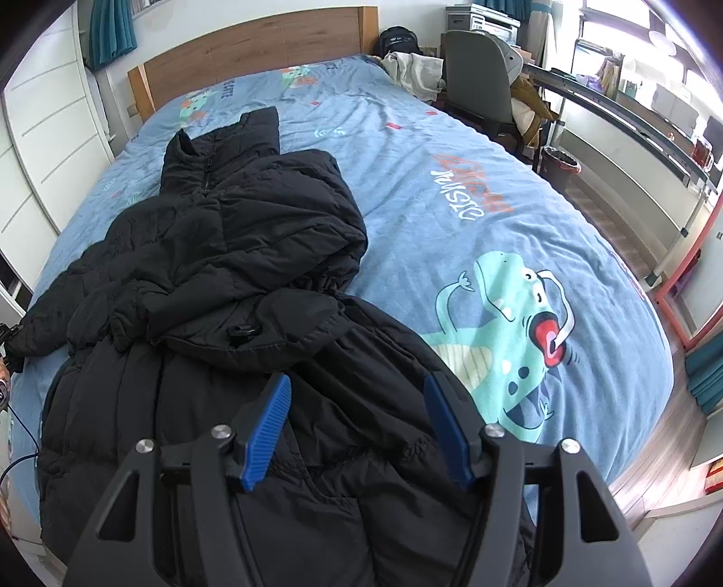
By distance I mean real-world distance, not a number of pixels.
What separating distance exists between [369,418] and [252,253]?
7.24 inches

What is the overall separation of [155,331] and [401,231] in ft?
1.046

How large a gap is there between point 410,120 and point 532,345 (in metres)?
0.702

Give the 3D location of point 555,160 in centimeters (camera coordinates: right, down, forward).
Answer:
(111.2, -81.4, 111.0)

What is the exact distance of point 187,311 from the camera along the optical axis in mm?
225

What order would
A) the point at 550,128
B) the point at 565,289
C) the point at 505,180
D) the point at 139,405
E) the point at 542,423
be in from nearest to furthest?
the point at 139,405
the point at 542,423
the point at 565,289
the point at 505,180
the point at 550,128

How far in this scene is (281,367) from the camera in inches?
7.63

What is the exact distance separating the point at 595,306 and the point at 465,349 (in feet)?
0.750

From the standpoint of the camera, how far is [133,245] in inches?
13.93

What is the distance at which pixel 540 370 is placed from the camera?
9.84 inches

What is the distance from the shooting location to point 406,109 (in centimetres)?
75.6

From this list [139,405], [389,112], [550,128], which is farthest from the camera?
[550,128]

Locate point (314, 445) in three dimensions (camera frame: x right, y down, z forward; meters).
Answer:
(-0.032, 0.104, 0.184)

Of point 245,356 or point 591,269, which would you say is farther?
point 591,269

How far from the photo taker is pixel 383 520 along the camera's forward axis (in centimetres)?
15.1

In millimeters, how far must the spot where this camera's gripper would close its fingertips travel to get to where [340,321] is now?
72

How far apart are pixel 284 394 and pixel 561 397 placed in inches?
11.44

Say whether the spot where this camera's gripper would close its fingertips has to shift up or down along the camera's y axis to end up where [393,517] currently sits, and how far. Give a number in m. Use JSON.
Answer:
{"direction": "down", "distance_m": 0.112}

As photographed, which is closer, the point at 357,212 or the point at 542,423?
the point at 542,423

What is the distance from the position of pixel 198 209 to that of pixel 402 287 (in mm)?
258

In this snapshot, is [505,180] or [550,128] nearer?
[505,180]

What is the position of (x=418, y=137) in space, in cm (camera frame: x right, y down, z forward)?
(14.7, -40.0, 56.7)

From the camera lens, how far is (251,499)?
5.92 inches

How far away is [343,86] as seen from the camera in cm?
97.1

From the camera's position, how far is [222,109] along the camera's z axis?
94.6 cm

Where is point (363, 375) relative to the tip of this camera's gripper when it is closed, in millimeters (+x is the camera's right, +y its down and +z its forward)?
(3, 17, 78)

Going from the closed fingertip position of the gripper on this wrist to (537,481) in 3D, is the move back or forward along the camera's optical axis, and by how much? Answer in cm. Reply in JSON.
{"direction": "back", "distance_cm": 6.9}
